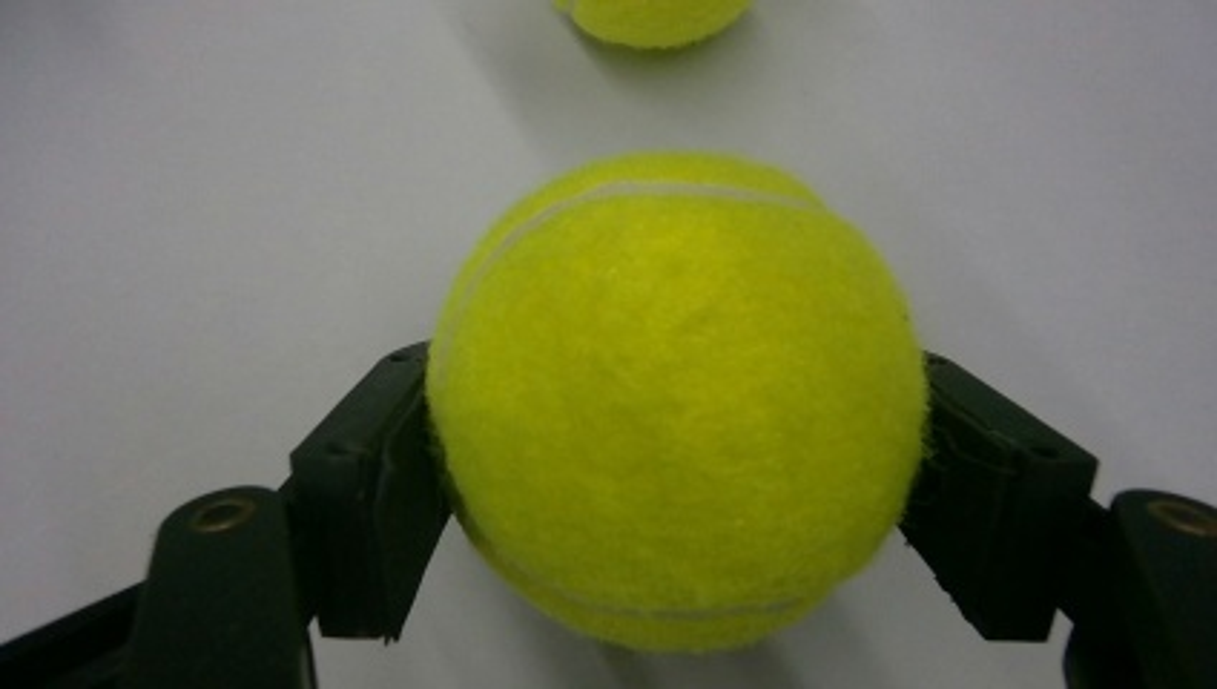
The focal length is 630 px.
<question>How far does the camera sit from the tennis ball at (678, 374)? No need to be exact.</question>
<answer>~6 centimetres</answer>
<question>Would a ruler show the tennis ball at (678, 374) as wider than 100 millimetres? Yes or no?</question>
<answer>no</answer>
